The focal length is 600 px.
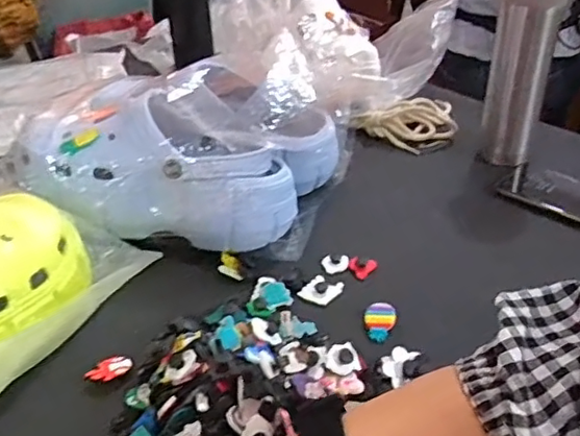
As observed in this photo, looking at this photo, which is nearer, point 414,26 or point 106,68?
point 414,26

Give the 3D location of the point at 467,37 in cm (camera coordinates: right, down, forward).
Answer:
(41.1, -41.3, 137.2)

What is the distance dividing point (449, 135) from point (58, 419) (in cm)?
52.5

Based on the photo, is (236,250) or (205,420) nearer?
(205,420)

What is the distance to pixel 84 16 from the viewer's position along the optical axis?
4.819 feet

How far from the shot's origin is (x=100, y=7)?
1481 mm

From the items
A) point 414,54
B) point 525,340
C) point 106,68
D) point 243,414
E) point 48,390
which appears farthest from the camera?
point 106,68

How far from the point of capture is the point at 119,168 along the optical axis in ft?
1.761

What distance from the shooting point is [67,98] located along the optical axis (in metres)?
0.662

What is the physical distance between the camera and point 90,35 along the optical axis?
55.47 inches

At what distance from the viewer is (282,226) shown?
54.6 cm

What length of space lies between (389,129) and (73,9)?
1.007m

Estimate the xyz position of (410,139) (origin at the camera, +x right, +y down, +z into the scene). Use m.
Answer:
(0.152, -0.096, 0.740)

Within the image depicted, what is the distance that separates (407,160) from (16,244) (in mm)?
426

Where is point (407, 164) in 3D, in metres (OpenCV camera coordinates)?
(0.139, -0.061, 0.696)

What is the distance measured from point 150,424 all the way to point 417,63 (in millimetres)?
575

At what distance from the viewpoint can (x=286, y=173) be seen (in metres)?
0.553

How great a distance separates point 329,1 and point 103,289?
0.516 meters

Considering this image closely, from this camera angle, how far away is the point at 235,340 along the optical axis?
1.462 ft

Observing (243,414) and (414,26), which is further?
(414,26)

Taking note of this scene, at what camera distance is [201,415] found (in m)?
0.376

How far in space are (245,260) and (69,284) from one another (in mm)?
148

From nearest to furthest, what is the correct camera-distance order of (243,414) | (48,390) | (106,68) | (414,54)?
(243,414) → (48,390) → (414,54) → (106,68)
